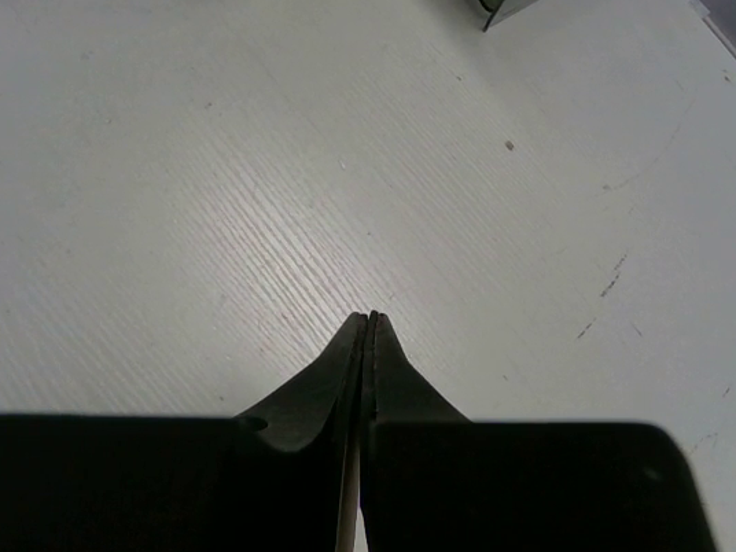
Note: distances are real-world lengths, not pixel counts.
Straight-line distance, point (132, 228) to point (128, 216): 0.3 inches.
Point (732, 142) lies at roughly 15.3 inches from the camera.
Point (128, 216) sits 11.3 inches from the camera.
